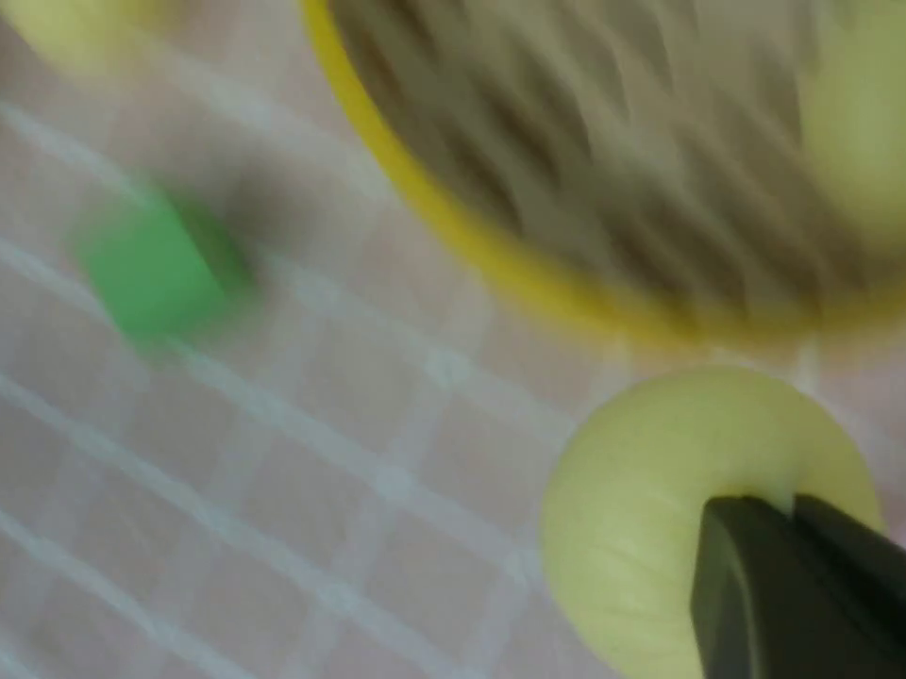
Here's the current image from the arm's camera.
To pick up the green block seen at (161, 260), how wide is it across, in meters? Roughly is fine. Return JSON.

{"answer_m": 0.04}

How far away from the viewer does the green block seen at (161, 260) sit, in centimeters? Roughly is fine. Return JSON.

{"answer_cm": 25}

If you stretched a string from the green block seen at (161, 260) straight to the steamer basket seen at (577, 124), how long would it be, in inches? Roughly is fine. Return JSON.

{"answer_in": 5}

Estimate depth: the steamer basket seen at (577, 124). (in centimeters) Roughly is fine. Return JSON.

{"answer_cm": 24}

